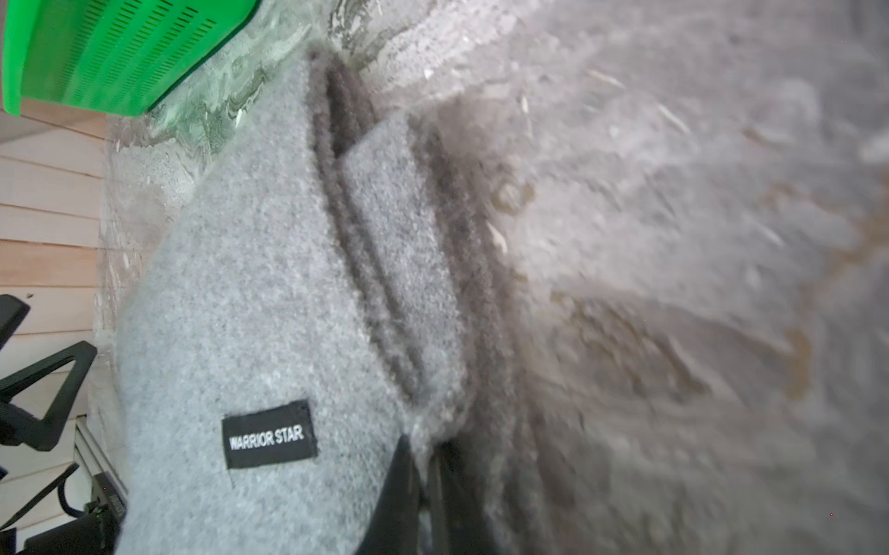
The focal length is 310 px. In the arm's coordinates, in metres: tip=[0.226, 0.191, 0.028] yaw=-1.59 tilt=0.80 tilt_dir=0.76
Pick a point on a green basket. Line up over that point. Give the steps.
Green basket: at (94, 54)
Going straight down, the gripper lands at: (463, 430)
Gap right in the picture ≈ -0.276 m
Gap up in the picture ≈ 0.213 m
Picture right, in the arm's axes = (cos(yaw), sin(yaw)) = (cos(-1.59), sin(-1.59)) = (-0.019, -1.000)
Picture up, in the arm's axes = (-sin(yaw), cos(yaw)) = (1.000, -0.019)
Move = gap right × picture right + gap up × picture up = -0.276 × (-0.019, -1.000) + 0.213 × (1.000, -0.019) = (0.218, 0.272) m
New position = tip + move = (0.226, 0.191) + (0.218, 0.272) = (0.444, 0.463) m
Length of the move = √(0.218² + 0.272²) = 0.349 m
Lined up before the move (within 0.02 m)? 0.349 ≥ 0.02, so no
